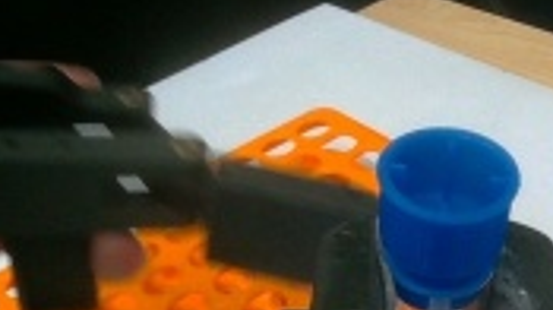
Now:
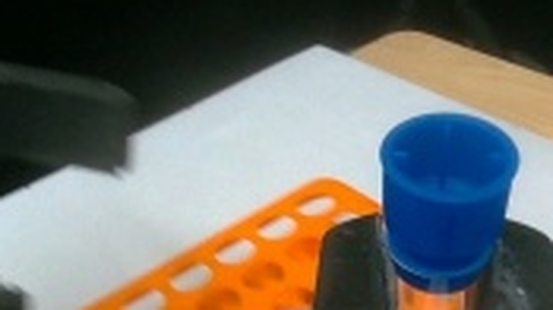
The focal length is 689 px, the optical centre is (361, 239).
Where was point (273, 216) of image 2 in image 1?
[275, 140]
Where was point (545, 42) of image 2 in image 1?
out of view
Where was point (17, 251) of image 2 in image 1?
hidden
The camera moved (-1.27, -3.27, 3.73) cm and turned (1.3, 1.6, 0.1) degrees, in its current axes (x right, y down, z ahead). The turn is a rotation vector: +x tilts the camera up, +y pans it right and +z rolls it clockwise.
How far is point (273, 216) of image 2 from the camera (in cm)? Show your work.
Match in image 1: (275, 140)
Lens distortion: small
Corrected for the turn = (275, 140) rotated by (-1.3, -1.6, -0.1) degrees = (256, 156)
Parallax in y = 156 - 216 = -60 px
Pixels from centre = 156 - 239 = -83 px
Depth = (focal length × move down - pixels from centre × move ahead) / parallax = (689 × (-3.27) - (-83) × 3.73) / (-60) = (-2253.03 - (-309.59)) / (-60) = -1943.44 / (-60) = 32.4 cm
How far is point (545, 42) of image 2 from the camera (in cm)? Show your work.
Match in image 1: out of view, so can't triangulate
Depth by eye ≈ 150.7 cm
